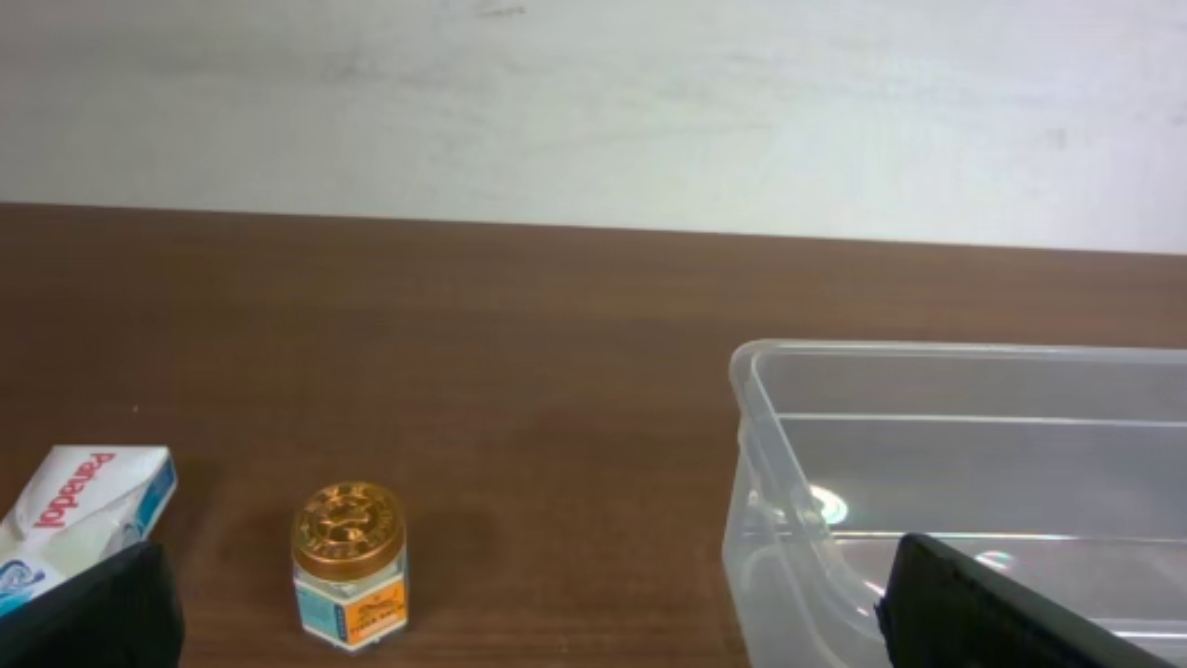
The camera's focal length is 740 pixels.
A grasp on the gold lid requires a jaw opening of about 3.9 cm.
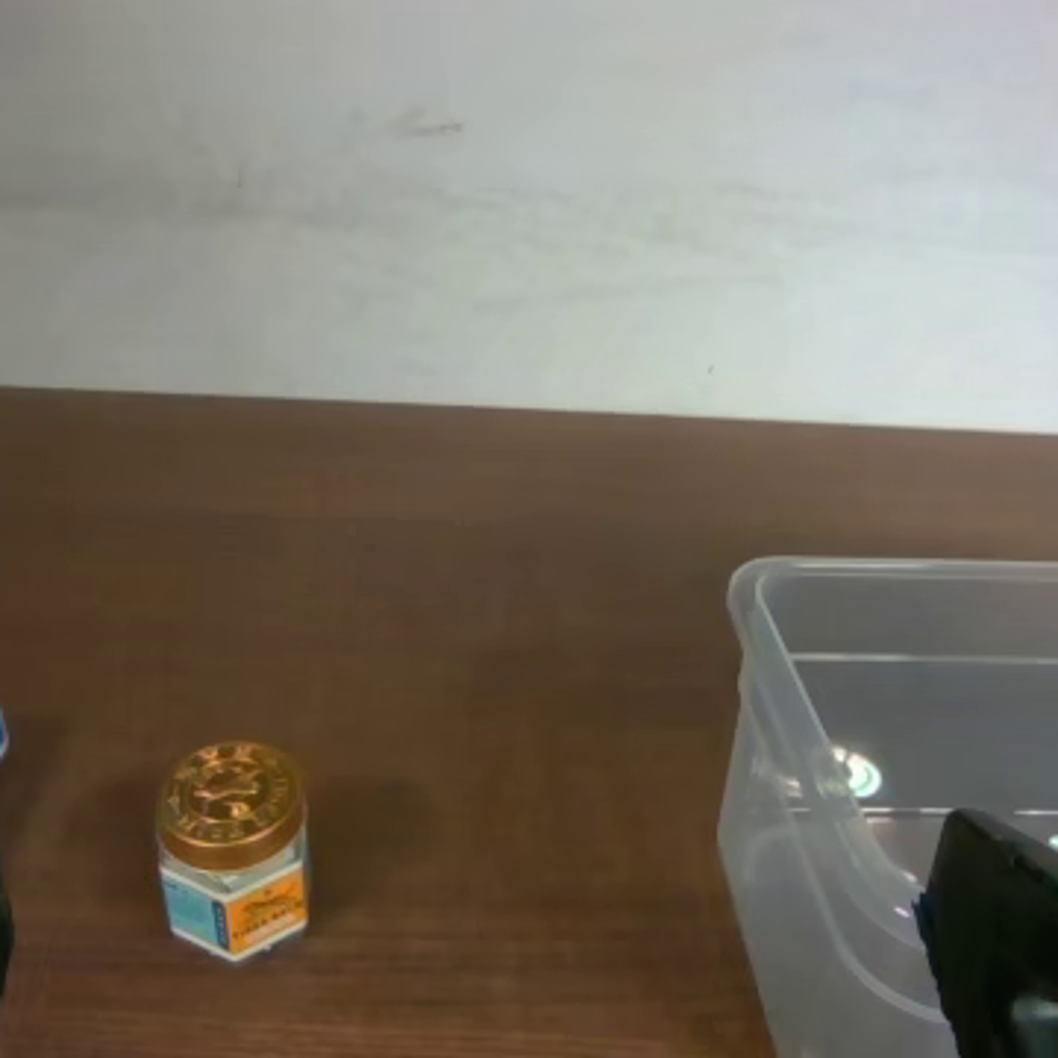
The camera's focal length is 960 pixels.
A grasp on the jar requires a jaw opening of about 3.8 cm.
